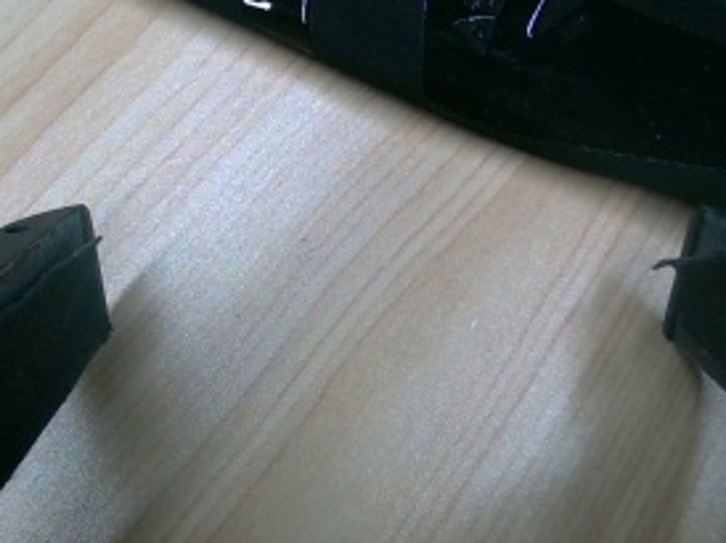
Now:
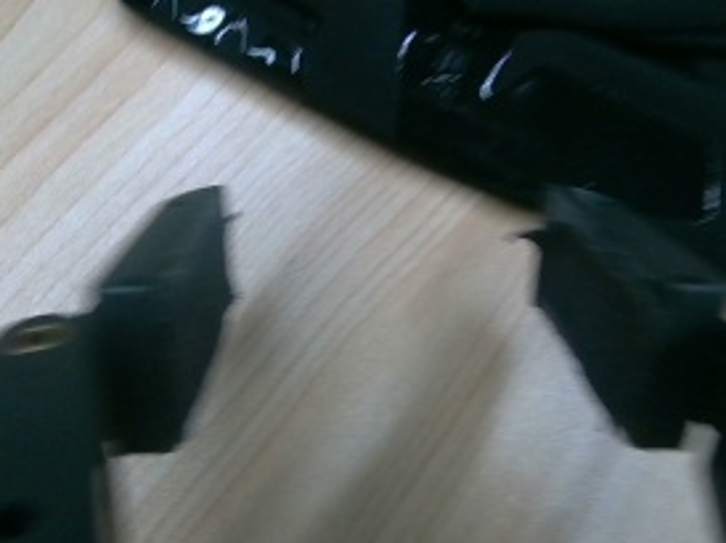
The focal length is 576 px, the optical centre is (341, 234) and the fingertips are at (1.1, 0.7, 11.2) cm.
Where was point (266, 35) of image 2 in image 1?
out of view
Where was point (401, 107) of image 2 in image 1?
[427, 56]
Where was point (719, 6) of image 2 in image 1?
out of view
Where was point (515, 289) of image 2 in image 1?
[570, 265]
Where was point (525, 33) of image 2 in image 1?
out of view
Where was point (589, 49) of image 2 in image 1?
out of view
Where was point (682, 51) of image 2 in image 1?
out of view
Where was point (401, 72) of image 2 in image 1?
[425, 15]
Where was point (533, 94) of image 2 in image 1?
[586, 31]
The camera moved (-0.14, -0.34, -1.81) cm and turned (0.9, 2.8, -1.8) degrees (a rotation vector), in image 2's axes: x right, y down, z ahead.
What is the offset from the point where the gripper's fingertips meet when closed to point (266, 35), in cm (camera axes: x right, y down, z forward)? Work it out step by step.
Match in image 1: out of view, so can't triangulate
Depth by eye ~ 13.3 cm
Right of the camera = (x - centre x) * depth / focal length = (266 - 341) * 13.3 / 576 = -1.7 cm
Down from the camera = (y - centre y) * depth / focal length = (35 - 234) * 13.3 / 576 = -4.6 cm
From the fingertips = (right, down, depth) - fingertips = (-1.7, -4.6, 13.3) - (1.1, 0.7, 11.2) = (-2.8, -5.3, 2.1) cm
If I closed now, would that point be between the fingertips? no
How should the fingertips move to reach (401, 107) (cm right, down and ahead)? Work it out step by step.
Match in image 1: (427, 56)
Lens distortion: small
Corrected for the turn = (427, 56) rotated by (-0.9, -2.8, 1.8) degrees = (403, 69)
Shift in y = 69 - 107 = -38 px
Pixels from centre = 69 - 234 = -165 px
Depth = (focal length * move down - pixels from centre * move ahead) / shift = (576 * (-0.34) - (-165) * (-1.81)) / (-38) = (-195.84 - 298.65) / (-38) = -494.49 / (-38) = 13.0 cm
Right of the camera = (x - centre x) * depth / focal length = (401 - 341) * 13.0 / 576 = 1.4 cm
Down from the camera = (y - centre y) * depth / focal length = (107 - 234) * 13.0 / 576 = -2.9 cm
From the fingertips = (right, down, depth) - fingertips = (1.4, -2.9, 13.0) - (1.1, 0.7, 11.2) = (0.3, -3.6, 1.8) cm
If I closed now, would that point be between the fingertips? no
